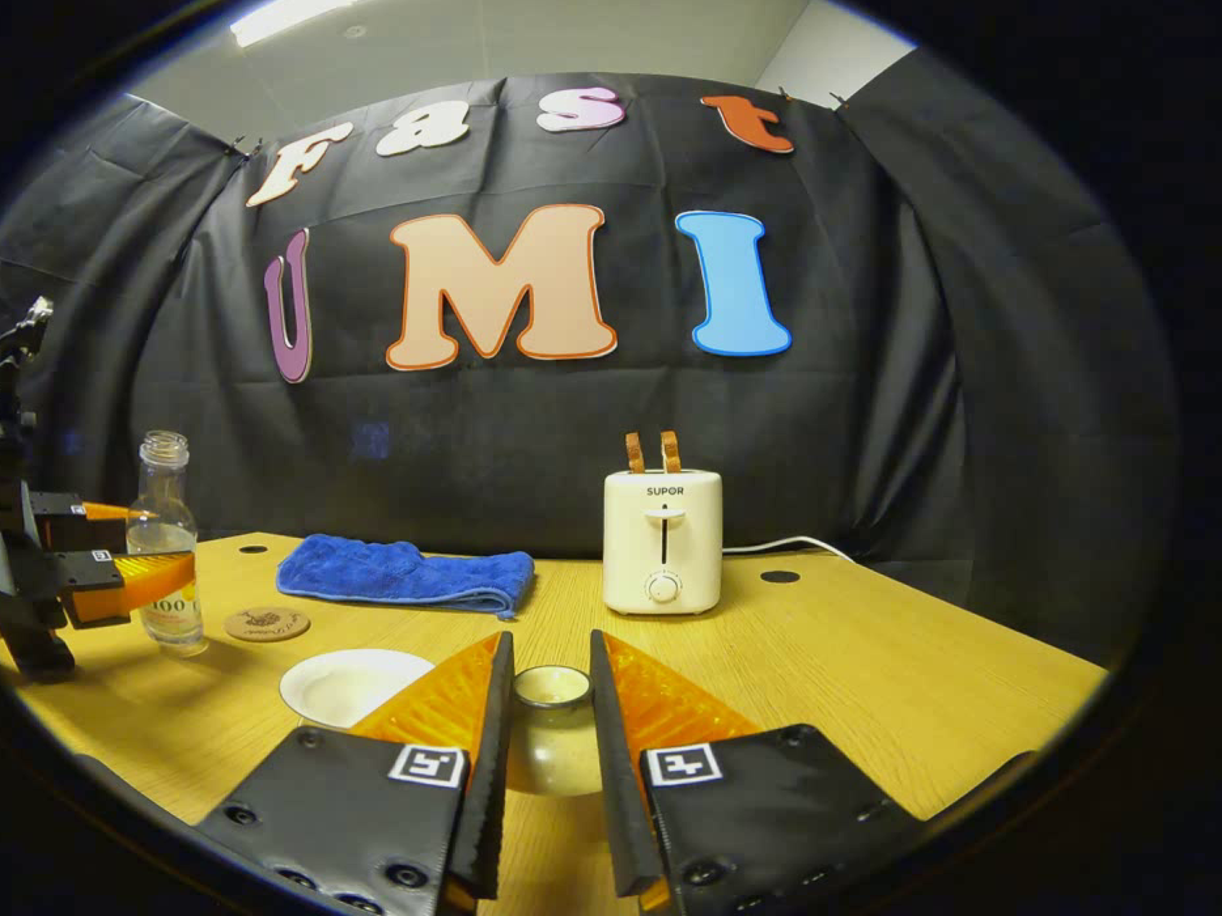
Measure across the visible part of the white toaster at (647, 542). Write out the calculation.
True span ≈ 12.6 cm
Opposite edges: (603, 542), (721, 542)
Span in pixels = 721 - 603 = 118 px
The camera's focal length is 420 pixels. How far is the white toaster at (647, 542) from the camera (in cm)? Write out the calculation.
Depth = focal length × true span / span in pixels = 420 × 12.6 / 118 = 44.8 cm
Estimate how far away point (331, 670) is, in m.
0.183
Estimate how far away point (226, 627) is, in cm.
29.2
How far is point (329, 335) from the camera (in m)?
0.669
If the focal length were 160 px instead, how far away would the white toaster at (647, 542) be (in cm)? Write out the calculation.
Depth = focal length × true span / span in pixels = 160 × 12.6 / 118 = 17.1 cm
